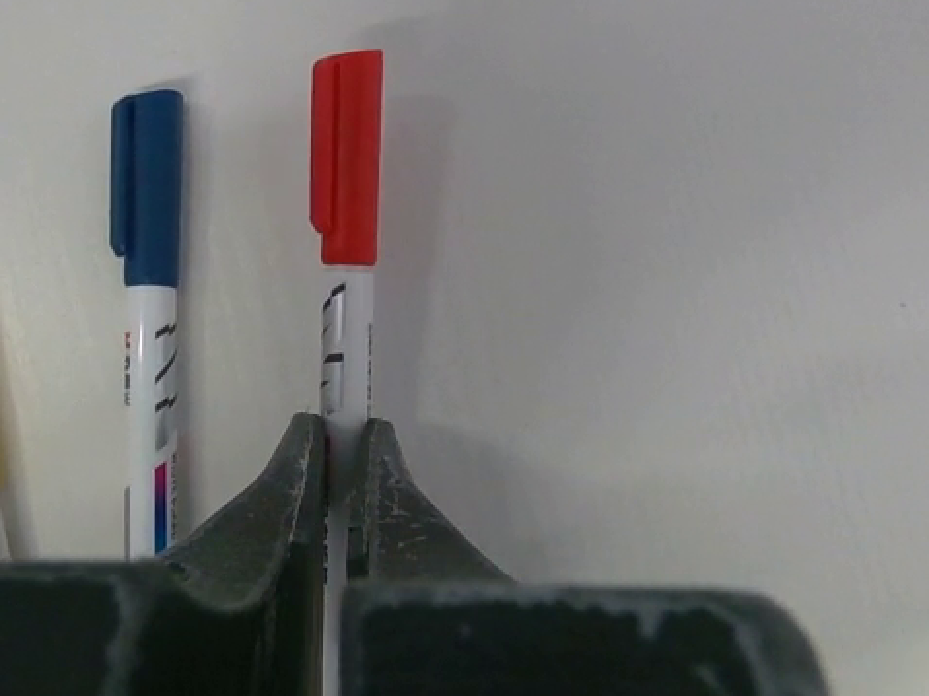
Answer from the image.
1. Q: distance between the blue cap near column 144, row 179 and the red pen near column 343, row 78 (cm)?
distance from the blue cap near column 144, row 179 to the red pen near column 343, row 78 is roughly 4.6 centimeters
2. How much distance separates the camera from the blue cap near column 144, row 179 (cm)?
From the lens, the blue cap near column 144, row 179 is about 15.5 centimeters away.
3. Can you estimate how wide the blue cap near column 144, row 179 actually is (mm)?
The true width of the blue cap near column 144, row 179 is 13 millimeters.
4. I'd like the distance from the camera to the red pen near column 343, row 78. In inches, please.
The camera sees the red pen near column 343, row 78 at a depth of 5.6 inches.
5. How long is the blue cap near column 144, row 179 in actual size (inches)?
At full length, the blue cap near column 144, row 179 measures close to 1.5 inches.
